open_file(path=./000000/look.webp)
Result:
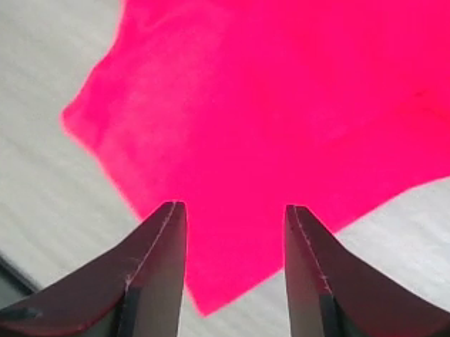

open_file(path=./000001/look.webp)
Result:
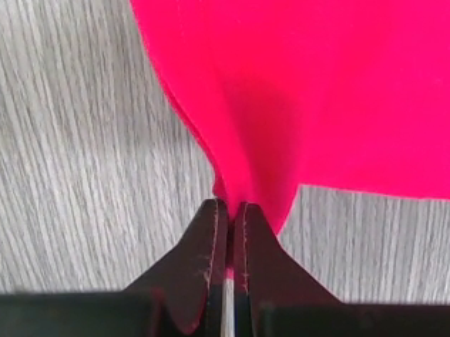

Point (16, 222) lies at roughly 8.0 inches from the camera.
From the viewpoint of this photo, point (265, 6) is 6.6 inches away.
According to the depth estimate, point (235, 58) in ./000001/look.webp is 6.9 inches from the camera.
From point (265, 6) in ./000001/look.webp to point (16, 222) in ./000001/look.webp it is 4.6 inches.
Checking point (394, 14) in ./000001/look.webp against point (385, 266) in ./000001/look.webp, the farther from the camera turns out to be point (385, 266) in ./000001/look.webp.
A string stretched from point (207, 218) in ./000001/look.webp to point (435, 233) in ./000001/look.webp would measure 5.2 inches.
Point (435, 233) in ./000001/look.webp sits 8.8 inches from the camera.
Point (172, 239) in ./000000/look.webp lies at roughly 4.7 inches from the camera.
